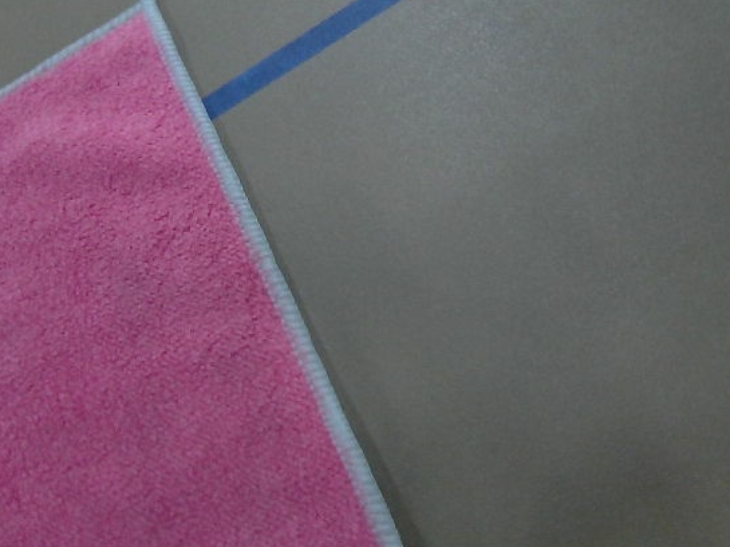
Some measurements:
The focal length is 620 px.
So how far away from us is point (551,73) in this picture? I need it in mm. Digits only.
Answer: 192
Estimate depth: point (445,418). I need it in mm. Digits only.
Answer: 177
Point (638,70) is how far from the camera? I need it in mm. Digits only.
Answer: 185
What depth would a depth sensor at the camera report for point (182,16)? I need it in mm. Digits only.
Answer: 235
